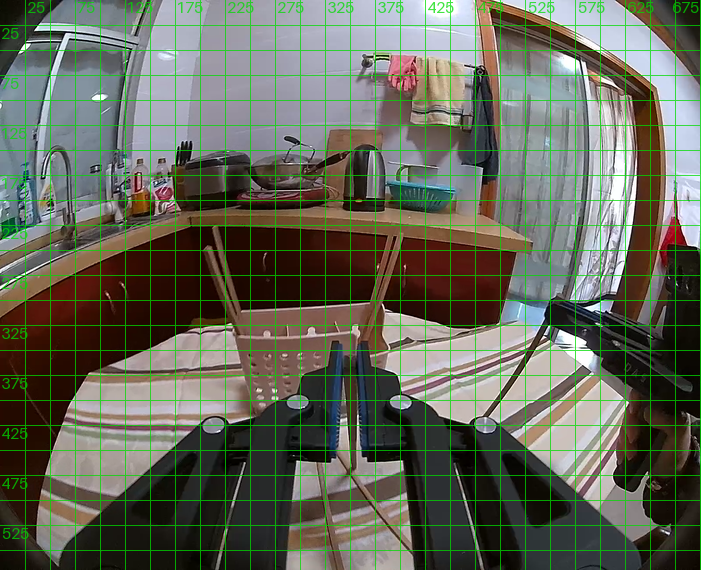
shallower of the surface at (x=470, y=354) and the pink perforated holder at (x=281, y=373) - the pink perforated holder at (x=281, y=373)
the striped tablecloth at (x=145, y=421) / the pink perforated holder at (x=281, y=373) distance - 24.5 cm
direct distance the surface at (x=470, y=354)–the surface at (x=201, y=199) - 106.9 cm
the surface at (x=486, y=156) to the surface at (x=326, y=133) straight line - 76.2 cm
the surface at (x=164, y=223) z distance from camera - 71.7 cm
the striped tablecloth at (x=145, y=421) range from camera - 27.2 cm
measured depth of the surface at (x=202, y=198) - 93.5 cm
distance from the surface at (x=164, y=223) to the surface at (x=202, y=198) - 26.3 cm
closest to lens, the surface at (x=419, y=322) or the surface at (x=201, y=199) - the surface at (x=419, y=322)
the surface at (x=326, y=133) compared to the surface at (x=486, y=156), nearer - the surface at (x=486, y=156)
